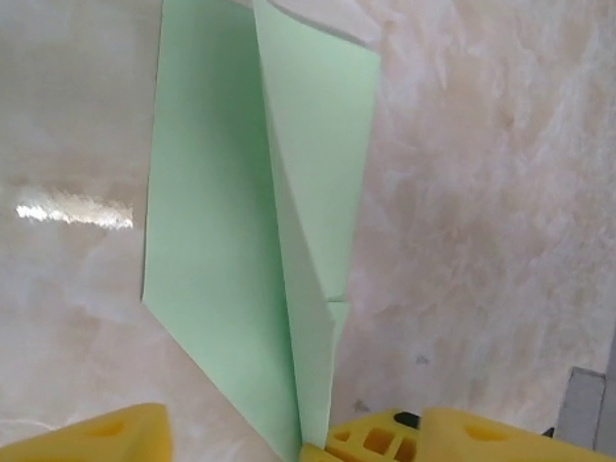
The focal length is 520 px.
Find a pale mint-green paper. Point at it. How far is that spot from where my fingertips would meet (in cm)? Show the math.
Where the fingertips would meet: pixel (295, 430), depth ~ 9.4 cm
Pale mint-green paper: pixel (256, 173), depth ~ 17.7 cm
Forward = object depth - fingertip depth = 17.7 - 9.4 = 8.3 cm
Right of the fingertips ~ -1.3 cm
Down from the fingertips ~ -5.7 cm
Distance = sqrt(forward**2 + right**2 + down**2) = sqrt(8.3**2 + (-1.3)**2 + (-5.7)**2) = 10.2 cm
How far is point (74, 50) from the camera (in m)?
0.129
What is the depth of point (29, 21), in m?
0.121
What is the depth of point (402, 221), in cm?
24.6
